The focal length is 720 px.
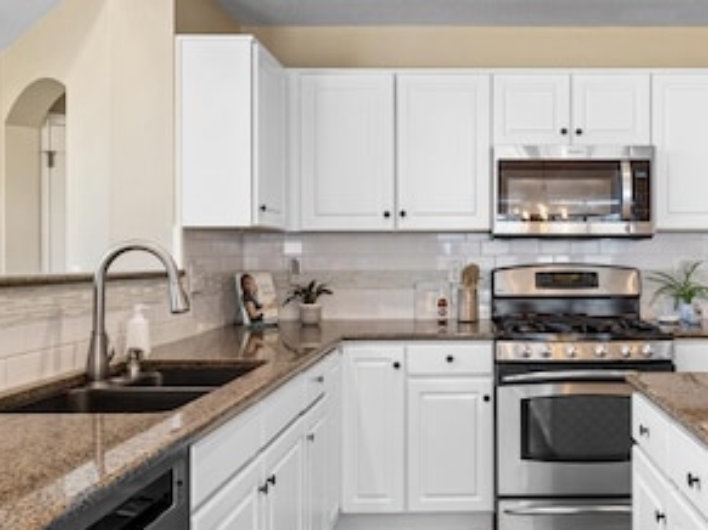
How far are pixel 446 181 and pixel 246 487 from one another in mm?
1945

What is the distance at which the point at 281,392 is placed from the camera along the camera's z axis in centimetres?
232

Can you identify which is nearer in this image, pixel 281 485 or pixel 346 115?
pixel 281 485

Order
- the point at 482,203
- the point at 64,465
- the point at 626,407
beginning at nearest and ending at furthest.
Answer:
the point at 64,465, the point at 626,407, the point at 482,203

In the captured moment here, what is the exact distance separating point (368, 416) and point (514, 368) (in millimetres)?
681

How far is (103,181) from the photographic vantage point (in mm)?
3224

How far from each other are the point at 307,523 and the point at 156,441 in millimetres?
1310

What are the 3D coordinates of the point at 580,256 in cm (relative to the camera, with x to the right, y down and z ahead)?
(119, -4, 361)

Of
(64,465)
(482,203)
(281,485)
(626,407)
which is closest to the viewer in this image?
(64,465)

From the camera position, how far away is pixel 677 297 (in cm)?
343

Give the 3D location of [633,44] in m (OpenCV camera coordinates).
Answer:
(1.49, -1.17, 3.59)

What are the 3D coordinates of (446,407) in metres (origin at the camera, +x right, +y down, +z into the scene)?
(0.43, 0.63, 3.17)

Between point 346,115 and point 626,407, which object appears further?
point 346,115

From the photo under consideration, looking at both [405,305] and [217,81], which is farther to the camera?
[405,305]

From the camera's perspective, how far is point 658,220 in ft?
10.8

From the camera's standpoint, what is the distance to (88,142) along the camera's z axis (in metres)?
3.28

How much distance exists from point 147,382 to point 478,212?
5.73 feet

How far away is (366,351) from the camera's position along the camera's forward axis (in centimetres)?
322

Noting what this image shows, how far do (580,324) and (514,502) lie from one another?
0.87 m

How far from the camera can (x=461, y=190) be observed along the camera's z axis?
137 inches

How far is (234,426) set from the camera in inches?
74.4

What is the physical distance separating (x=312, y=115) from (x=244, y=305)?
38.4 inches

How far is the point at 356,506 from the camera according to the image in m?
3.22
